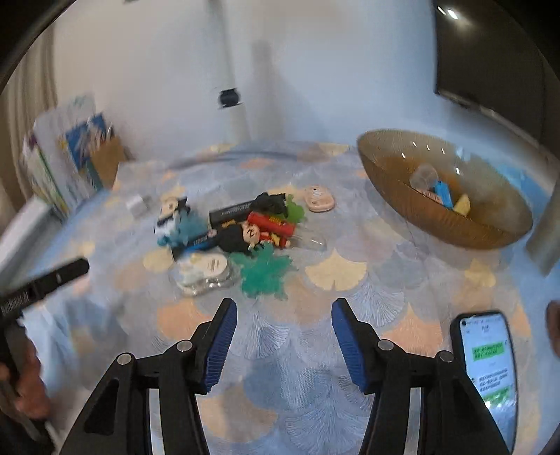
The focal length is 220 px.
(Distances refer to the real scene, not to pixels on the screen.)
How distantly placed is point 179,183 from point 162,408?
1.156ft

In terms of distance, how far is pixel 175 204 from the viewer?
236mm

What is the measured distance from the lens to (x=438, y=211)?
14.4cm

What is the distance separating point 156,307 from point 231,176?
0.698 ft

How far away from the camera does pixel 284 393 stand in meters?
0.12

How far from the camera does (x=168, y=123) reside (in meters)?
0.39

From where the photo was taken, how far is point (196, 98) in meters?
0.35

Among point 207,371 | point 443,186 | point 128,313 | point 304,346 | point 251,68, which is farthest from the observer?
point 251,68

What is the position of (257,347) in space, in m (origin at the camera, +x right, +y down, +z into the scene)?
(-0.018, 0.074, 0.148)

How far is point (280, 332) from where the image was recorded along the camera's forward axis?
15.5cm

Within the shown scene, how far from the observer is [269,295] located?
180 millimetres

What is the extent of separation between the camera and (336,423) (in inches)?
3.99

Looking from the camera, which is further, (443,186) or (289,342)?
(443,186)

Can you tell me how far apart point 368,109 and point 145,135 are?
20.46 inches

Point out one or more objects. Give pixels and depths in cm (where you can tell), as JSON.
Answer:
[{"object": "patterned cloth", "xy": [350, 385]}, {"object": "brown bowl", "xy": [445, 217], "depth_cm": 14.2}, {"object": "phone", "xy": [490, 368]}, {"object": "black box", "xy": [233, 212], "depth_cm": 25.0}]

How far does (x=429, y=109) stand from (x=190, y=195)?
474 millimetres

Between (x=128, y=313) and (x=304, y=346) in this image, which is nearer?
(x=304, y=346)

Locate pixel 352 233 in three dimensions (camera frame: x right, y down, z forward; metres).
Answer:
(0.075, -0.014, 0.222)
